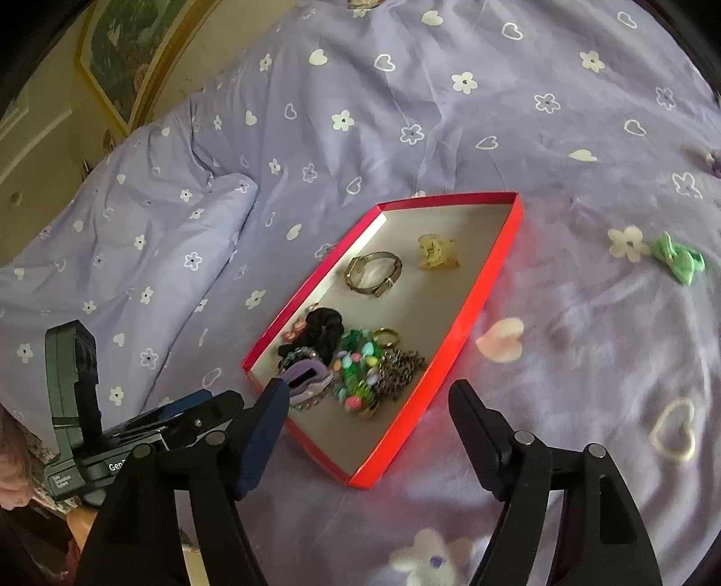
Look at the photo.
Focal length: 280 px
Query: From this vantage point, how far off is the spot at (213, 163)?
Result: About 67.7 centimeters
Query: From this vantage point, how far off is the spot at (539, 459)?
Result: About 6.1 centimeters
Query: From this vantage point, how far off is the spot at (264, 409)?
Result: About 9.0 centimeters
